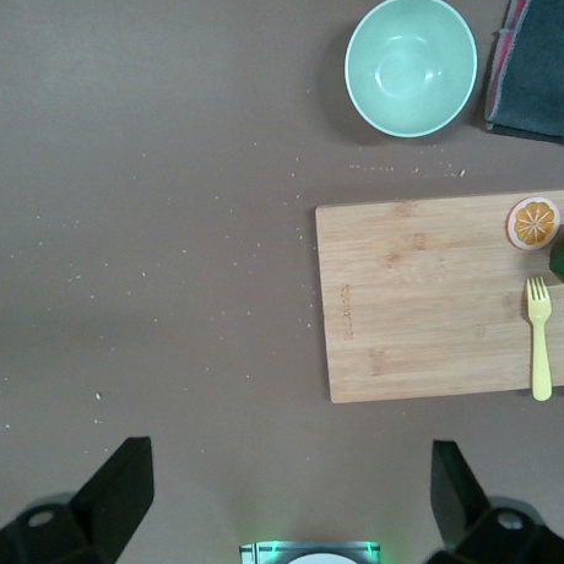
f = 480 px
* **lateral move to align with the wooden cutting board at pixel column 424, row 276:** 0.12 m to the right
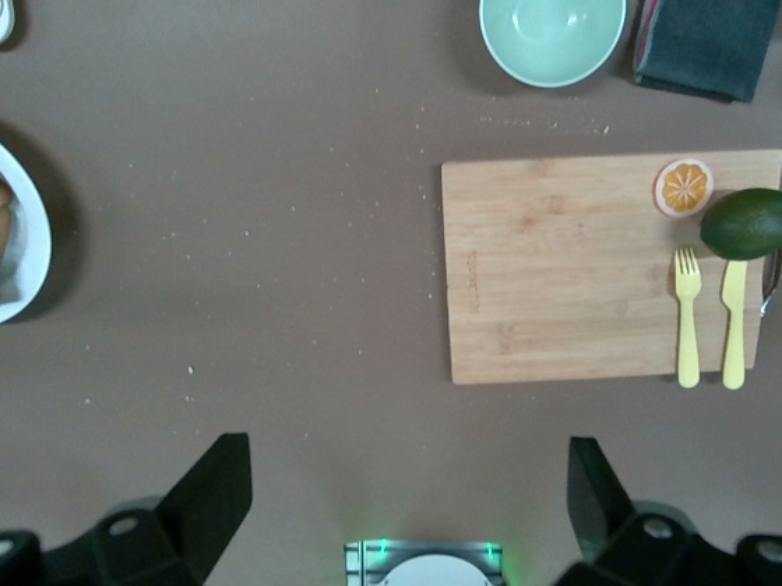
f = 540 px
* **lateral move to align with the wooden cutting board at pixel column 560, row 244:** 0.12 m to the right
